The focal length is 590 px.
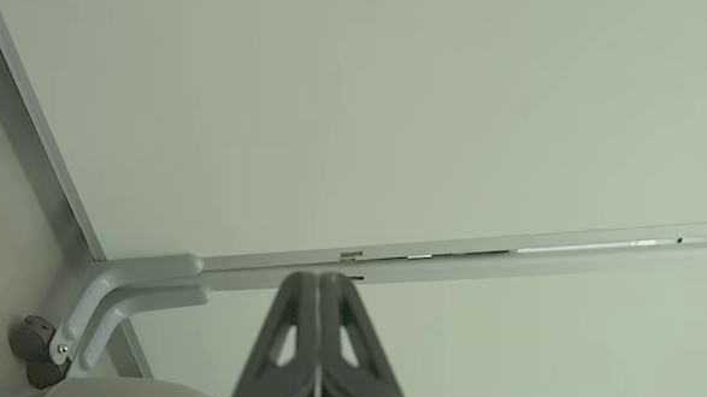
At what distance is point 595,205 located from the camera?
88.7 cm

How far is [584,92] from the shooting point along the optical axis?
79.2 centimetres

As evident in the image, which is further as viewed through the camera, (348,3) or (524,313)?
(524,313)

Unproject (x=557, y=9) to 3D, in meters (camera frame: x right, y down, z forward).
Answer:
(0.236, -0.220, 0.736)

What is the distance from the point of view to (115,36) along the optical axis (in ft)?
2.410

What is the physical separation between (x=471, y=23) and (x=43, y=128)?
580 mm

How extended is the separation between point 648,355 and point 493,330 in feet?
0.946

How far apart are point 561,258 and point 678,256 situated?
0.179 m

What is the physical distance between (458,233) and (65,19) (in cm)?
61.2

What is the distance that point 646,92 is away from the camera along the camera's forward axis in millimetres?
794

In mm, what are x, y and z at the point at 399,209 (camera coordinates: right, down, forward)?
(66, 18, 883)

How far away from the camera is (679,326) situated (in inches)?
40.48

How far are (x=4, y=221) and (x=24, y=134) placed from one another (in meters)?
0.140

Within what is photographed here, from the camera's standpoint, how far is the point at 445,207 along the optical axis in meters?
0.883

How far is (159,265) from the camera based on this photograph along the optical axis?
36.27 inches

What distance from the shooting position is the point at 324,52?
756 millimetres

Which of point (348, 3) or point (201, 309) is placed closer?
point (348, 3)

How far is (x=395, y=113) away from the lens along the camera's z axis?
2.628ft

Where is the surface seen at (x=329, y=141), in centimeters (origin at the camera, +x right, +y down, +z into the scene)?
(-3.4, -7.7, 81.9)

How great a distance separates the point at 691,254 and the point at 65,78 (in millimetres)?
947
